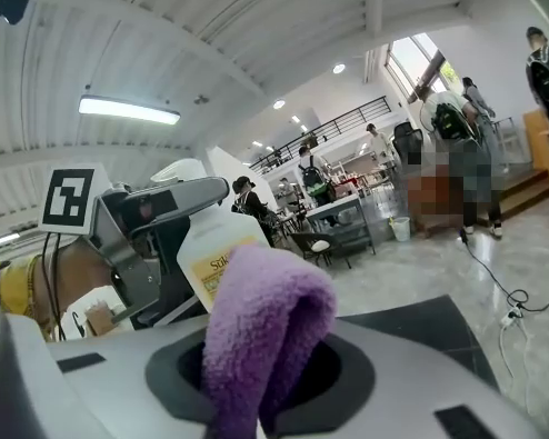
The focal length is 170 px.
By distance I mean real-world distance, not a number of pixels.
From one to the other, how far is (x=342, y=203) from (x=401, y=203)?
4.849 ft

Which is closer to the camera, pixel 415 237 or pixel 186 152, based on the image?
pixel 415 237

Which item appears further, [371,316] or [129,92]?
[129,92]

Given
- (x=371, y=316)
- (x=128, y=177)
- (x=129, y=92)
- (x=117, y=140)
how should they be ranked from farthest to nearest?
(x=128, y=177), (x=117, y=140), (x=129, y=92), (x=371, y=316)

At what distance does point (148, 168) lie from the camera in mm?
3005

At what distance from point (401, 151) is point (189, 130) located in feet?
11.212

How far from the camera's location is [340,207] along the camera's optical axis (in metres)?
2.046

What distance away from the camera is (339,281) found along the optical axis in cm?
176.3

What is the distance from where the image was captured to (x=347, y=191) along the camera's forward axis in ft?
11.676

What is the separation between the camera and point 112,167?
2254mm

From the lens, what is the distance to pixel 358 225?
2218 mm

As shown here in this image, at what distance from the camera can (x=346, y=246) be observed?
233.8 cm

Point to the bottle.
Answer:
[212, 259]

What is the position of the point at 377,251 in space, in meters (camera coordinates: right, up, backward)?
(1.352, -0.410, -2.013)

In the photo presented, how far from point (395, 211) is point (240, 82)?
302.7cm

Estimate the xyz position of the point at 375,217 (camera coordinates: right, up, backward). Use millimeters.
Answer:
(1590, 46, -2467)

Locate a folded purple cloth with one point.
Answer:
[265,332]

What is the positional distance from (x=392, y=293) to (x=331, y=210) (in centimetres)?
119.6

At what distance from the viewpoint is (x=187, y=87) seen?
5.640 feet
